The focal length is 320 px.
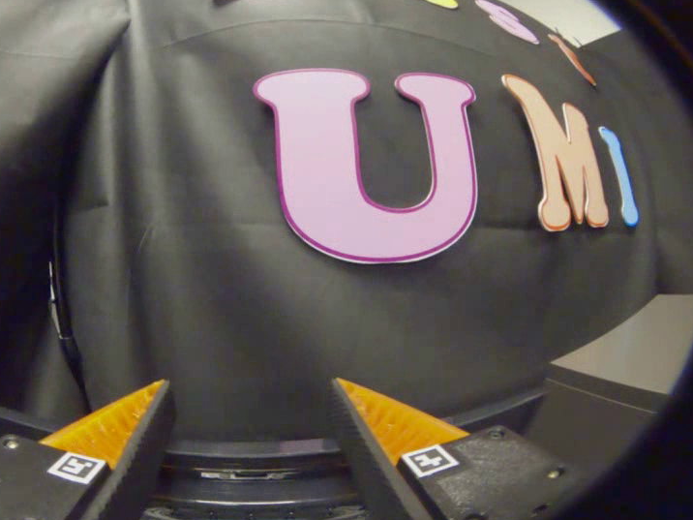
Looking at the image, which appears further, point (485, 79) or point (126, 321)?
point (485, 79)

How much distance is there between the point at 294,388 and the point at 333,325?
0.101 m

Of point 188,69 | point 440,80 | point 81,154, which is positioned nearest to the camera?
point 81,154

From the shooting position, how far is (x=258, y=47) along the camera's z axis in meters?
0.345

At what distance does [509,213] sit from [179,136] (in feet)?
1.512

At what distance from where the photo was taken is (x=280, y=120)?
13.82 inches

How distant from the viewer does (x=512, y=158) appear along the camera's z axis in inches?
16.49

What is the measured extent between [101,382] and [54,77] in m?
0.439

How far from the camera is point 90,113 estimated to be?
0.258 m

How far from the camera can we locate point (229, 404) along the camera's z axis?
0.334 m

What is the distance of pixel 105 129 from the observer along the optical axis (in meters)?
0.271

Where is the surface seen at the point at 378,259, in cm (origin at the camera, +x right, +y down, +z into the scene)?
(3.9, -0.1, 37.7)

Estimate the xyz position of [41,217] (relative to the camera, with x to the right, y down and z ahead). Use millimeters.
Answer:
(-323, -56, 222)

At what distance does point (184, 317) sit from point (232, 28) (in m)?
0.488

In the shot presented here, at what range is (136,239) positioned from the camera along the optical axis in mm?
299

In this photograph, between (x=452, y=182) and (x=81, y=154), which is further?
(x=452, y=182)

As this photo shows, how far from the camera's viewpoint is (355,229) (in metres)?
0.371

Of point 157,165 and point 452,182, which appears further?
point 452,182

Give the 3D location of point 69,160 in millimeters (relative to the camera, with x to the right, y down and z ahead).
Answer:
(-318, -143, 252)

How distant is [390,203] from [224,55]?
1.087ft

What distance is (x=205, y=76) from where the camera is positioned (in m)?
0.331

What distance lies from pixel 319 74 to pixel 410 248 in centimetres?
28.6

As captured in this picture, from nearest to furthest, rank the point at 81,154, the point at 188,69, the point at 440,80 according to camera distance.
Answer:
the point at 81,154 < the point at 188,69 < the point at 440,80
